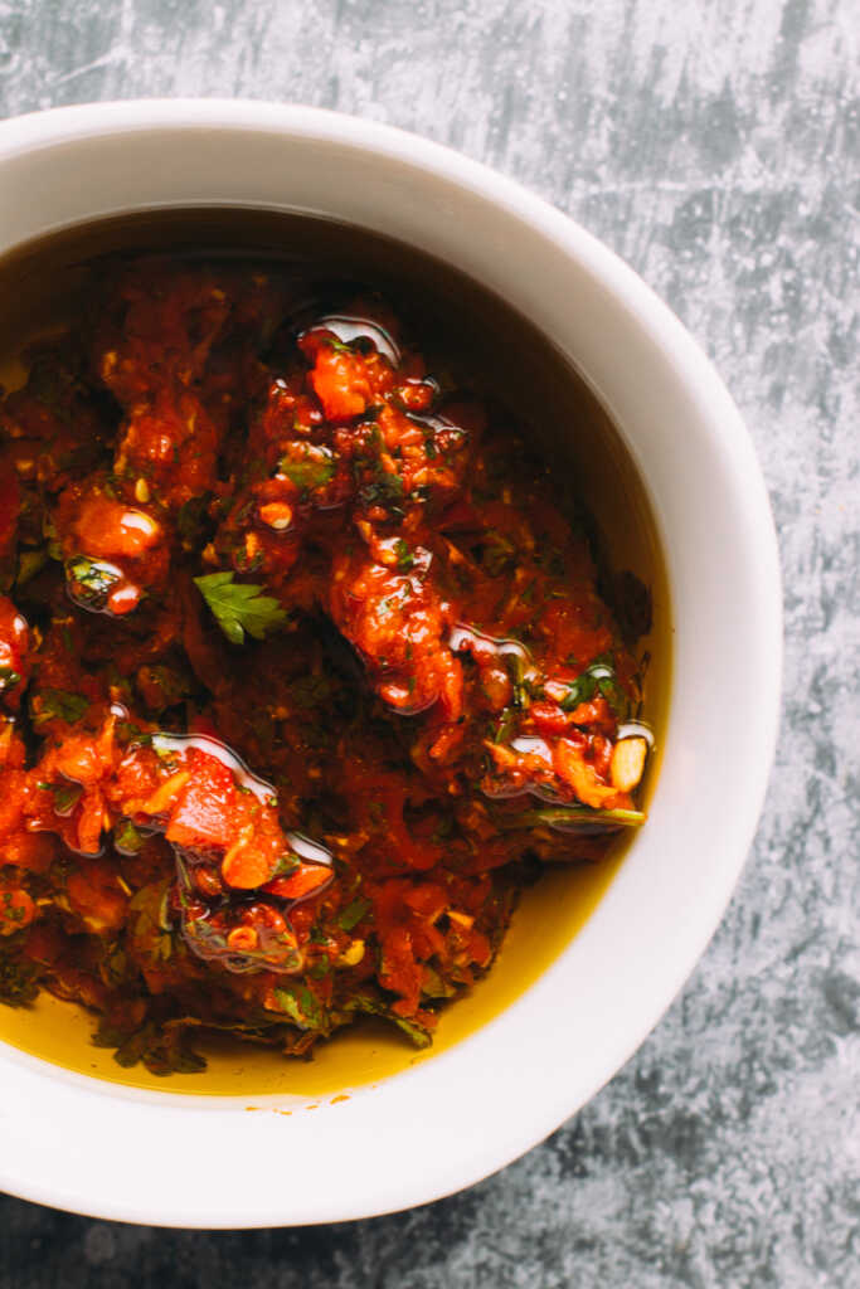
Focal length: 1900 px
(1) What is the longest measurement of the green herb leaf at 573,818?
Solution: 0.6 in.
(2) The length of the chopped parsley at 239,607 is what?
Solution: 0.4 in.
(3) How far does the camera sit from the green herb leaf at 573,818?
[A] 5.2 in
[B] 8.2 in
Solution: [B]
